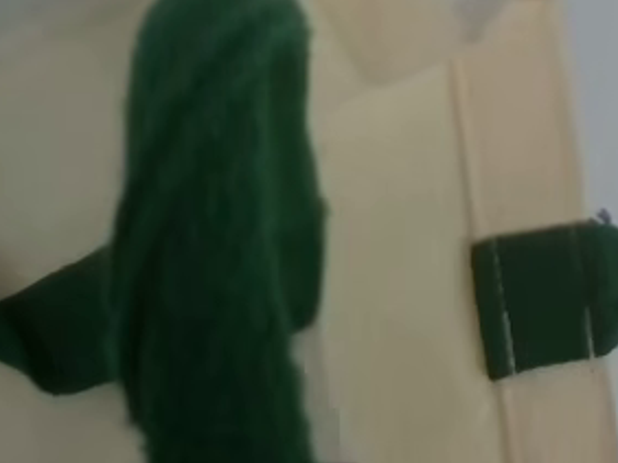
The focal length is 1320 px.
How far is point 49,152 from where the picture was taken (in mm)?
459

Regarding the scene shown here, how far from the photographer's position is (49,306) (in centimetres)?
43.0

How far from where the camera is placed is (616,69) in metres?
0.509

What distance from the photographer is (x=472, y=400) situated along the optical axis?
1.491 ft

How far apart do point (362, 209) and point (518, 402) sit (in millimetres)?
84

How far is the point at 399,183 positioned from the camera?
469mm

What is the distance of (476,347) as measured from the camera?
461mm

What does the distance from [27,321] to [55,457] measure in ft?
0.151

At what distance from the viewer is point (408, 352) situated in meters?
0.453

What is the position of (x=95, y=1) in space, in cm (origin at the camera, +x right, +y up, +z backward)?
(-7.8, 8.4, -48.0)

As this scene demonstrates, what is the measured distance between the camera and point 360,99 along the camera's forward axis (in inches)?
18.70

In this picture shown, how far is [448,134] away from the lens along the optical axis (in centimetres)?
47.9

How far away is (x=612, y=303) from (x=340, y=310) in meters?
0.097

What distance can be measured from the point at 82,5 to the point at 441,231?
0.502 feet

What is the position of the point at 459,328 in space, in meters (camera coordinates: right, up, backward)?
(0.051, -0.033, -0.460)

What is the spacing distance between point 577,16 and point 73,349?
230 mm

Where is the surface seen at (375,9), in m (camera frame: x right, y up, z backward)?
(0.024, 0.080, -0.486)

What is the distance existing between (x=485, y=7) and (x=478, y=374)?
5.42 inches
